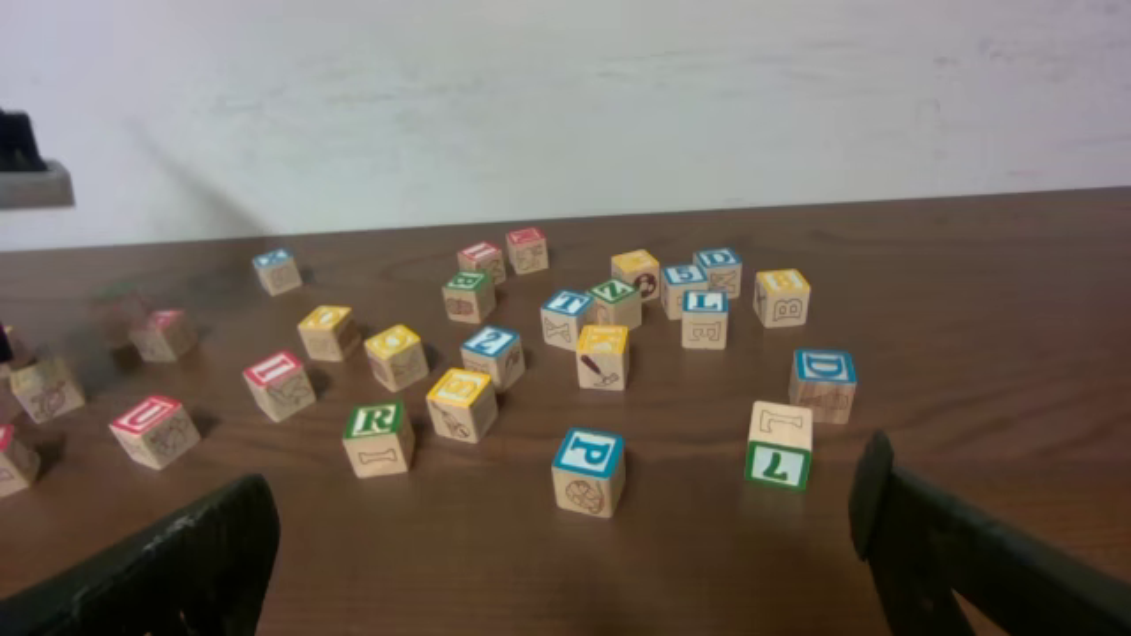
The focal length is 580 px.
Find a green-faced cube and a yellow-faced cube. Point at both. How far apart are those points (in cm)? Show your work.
Green-faced cube: pixel (379, 440), depth: about 31.5 cm
Yellow-faced cube: pixel (462, 396), depth: about 33.2 cm
Offset across the image: about 4.8 cm
Depth offset = 33.2 - 31.5 = 1.7 cm
Distance = sqrt(offset across the image^2 + depth offset^2) = sqrt(4.8^2 + 1.7^2) = 5.1 cm
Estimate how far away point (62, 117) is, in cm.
60.7
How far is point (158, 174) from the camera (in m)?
0.631
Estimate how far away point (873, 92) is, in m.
0.534
